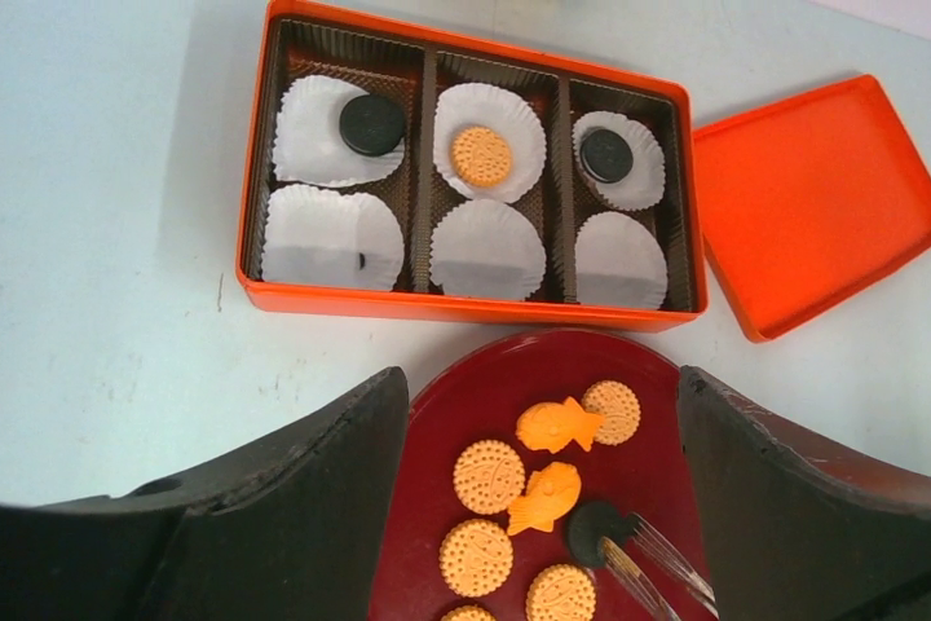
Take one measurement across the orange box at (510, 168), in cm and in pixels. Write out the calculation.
Actual span ≈ 32.2 cm
Endpoints: (246, 153), (693, 180)
Span in the image = √((693 − 246)² + (180 − 153)²) = 448 px
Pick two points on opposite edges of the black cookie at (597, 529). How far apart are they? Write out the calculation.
Actual span ≈ 4.6 cm
Endpoints: (573, 556), (616, 509)
Span in the image = √((616 − 573)² + (556 − 509)²) = 64 px
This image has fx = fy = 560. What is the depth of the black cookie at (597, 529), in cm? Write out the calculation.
Distance = focal length × actual span / span in the image = 560 × 4.6 / 64 = 40.2 cm
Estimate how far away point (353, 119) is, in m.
0.402
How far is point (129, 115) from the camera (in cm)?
36.4
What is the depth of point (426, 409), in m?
0.381
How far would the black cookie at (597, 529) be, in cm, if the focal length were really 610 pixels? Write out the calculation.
Distance = focal length × actual span / span in the image = 610 × 4.6 / 64 = 43.8 cm
